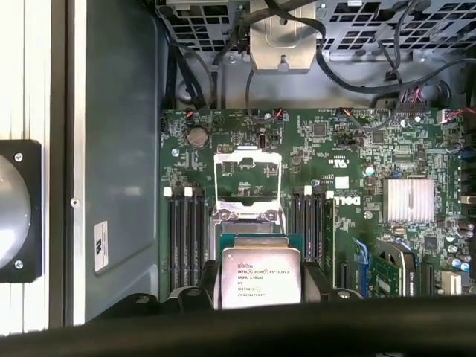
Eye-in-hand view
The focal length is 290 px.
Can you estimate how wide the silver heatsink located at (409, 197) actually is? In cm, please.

~4.7 centimeters

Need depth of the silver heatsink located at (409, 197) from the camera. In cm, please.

~28.1 centimeters

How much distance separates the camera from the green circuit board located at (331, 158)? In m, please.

~0.294 meters

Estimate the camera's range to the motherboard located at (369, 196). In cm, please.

~29.3 centimeters

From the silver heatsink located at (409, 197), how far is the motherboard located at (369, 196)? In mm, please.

~36 millimeters

